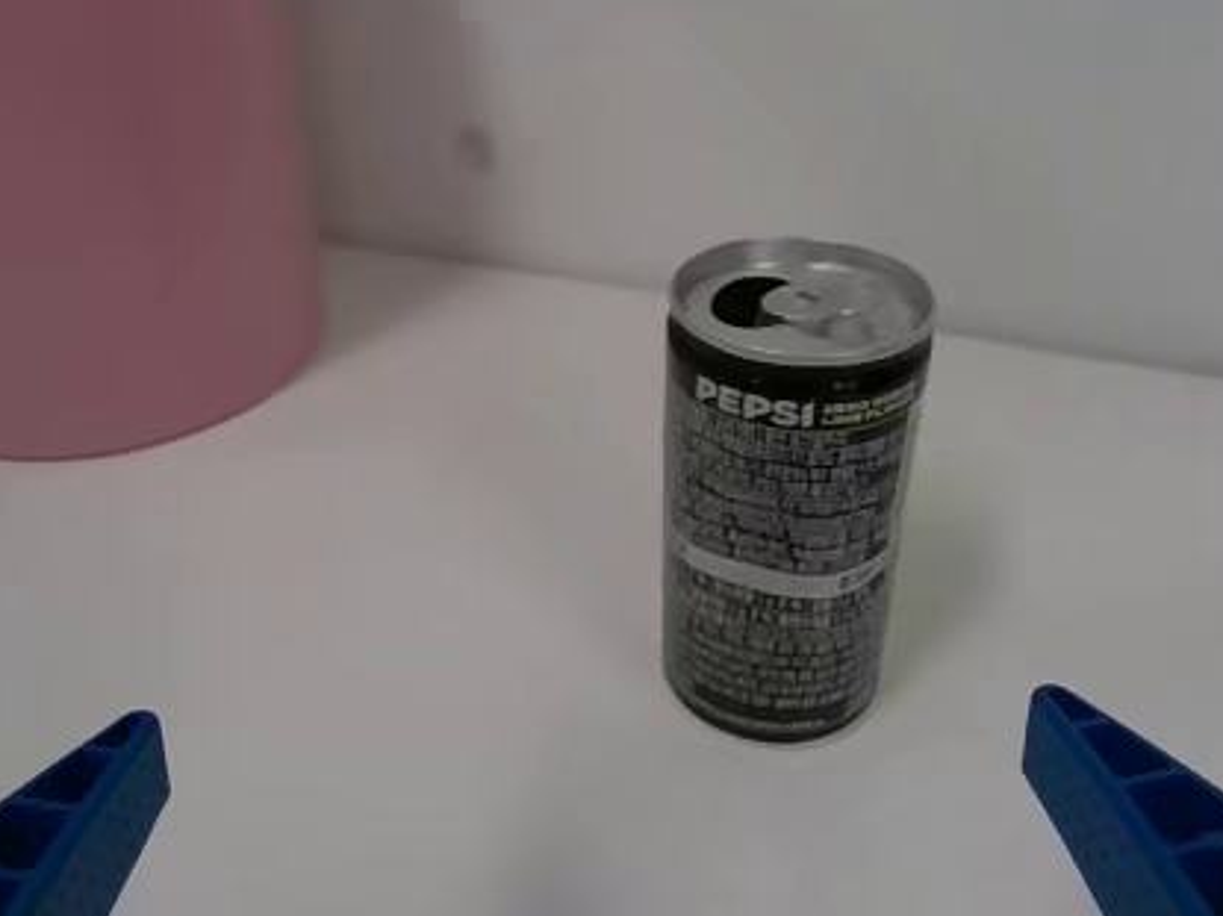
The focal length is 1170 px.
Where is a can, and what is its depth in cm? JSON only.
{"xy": [791, 407], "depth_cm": 21.2}
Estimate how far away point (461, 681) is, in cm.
28.1
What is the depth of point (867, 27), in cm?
38.3
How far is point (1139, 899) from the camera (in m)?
0.11
